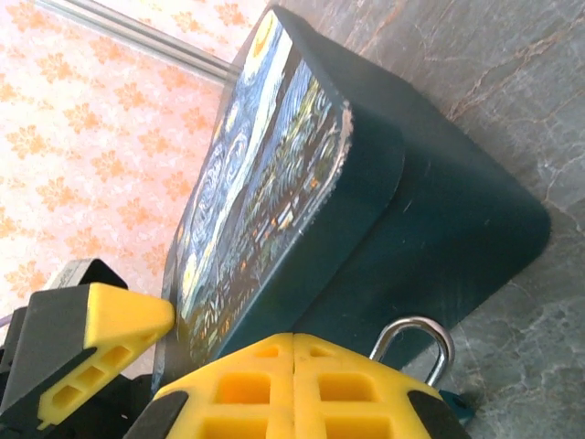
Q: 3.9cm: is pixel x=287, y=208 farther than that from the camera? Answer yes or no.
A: yes
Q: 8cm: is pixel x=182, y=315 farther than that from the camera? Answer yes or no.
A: yes
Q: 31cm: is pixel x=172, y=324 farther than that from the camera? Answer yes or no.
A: no
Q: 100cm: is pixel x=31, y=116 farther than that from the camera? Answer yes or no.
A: no
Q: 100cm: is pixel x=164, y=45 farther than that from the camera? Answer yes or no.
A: no
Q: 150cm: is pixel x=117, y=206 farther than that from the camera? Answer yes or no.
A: no
